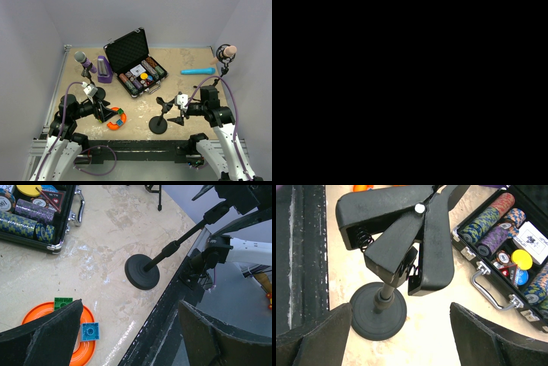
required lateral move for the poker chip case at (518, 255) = right
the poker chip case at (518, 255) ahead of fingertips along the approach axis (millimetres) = 256
